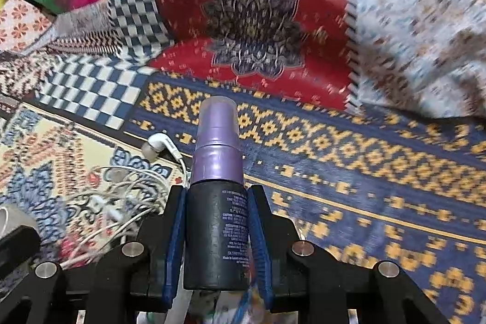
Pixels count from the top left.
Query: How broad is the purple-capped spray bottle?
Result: Approximately 0.9 inches.
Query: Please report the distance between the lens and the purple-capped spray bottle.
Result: Approximately 4.0 inches.
